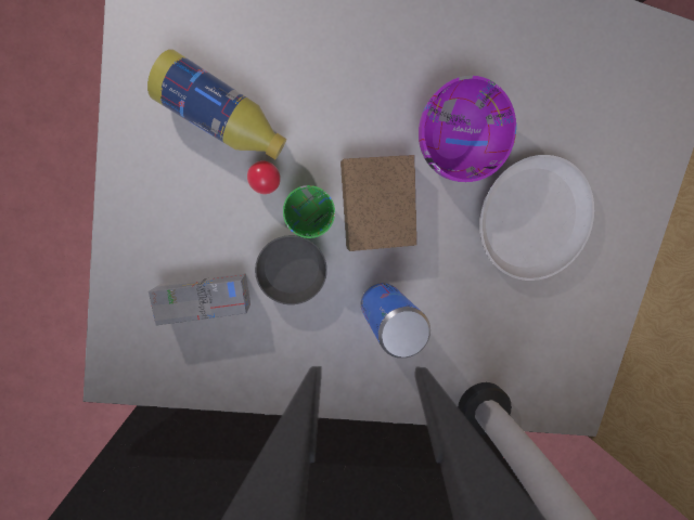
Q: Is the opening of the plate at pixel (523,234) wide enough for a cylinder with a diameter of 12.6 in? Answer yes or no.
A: no
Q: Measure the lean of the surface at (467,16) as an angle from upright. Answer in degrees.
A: 90°
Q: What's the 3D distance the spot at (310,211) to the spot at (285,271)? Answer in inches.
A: 3.7 in
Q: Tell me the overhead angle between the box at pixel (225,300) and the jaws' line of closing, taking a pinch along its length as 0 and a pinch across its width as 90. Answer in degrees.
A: 6°
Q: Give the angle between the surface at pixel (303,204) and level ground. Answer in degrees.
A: 0°
